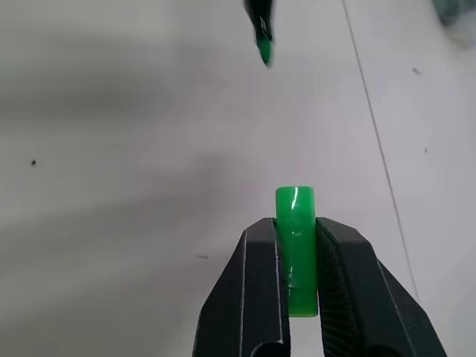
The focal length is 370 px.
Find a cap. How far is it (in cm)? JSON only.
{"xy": [295, 227], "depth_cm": 9.3}
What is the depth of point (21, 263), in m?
0.12
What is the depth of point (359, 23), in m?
0.31
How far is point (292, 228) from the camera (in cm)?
9.3
